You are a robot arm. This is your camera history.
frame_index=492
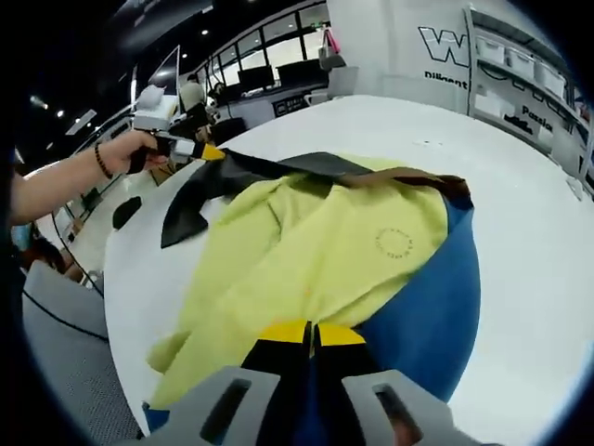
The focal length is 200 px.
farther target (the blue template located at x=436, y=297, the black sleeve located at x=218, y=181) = black sleeve
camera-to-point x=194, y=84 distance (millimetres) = 2299
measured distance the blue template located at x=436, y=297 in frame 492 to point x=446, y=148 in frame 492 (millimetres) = 324
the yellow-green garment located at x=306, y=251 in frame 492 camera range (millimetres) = 145
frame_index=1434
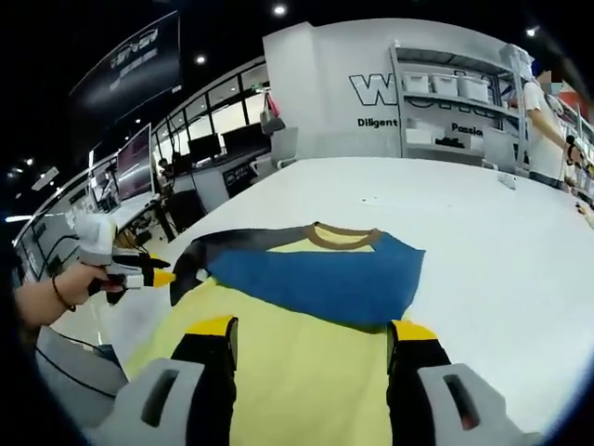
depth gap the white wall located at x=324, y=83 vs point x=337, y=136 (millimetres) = 967
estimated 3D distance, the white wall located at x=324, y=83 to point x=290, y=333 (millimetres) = 2760
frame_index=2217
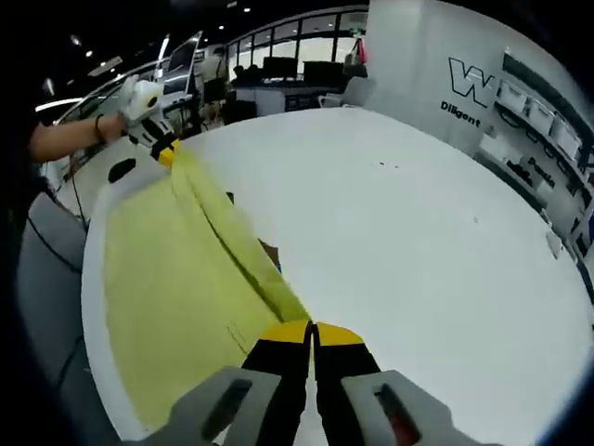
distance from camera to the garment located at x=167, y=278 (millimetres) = 162
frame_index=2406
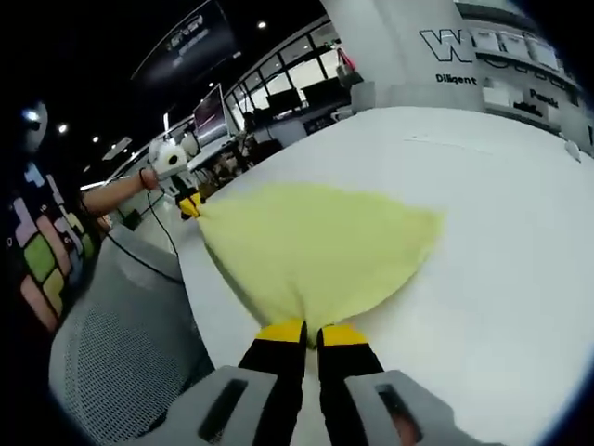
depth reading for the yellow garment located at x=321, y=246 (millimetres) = 202
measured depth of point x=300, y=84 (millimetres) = 3315
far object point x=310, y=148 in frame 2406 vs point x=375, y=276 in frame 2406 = point x=310, y=148 in frame 2406
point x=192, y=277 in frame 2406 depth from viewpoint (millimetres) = 274
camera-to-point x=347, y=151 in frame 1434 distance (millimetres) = 1079
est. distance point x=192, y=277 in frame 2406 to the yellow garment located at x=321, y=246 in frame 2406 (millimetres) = 222
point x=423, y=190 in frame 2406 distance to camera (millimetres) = 240
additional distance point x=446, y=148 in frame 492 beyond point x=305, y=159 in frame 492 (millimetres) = 47
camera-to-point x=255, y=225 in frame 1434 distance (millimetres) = 451
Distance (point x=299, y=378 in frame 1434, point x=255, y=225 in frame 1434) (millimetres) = 356
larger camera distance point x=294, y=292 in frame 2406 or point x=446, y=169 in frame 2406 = point x=446, y=169 in frame 2406
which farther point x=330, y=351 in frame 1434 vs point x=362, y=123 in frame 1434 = point x=362, y=123 in frame 1434
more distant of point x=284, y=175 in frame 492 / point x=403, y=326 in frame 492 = point x=284, y=175 in frame 492
